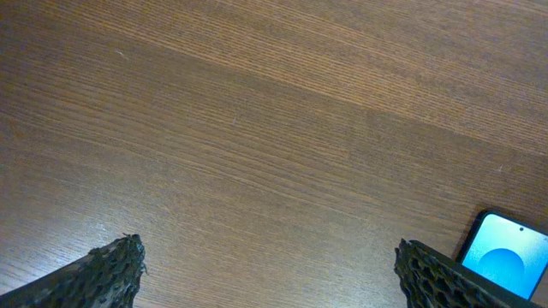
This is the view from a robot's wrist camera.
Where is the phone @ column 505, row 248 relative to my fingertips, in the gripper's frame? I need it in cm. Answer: right 22.3 cm / down 12.6 cm / forward 12.8 cm
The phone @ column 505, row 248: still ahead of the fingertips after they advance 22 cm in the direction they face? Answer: nope
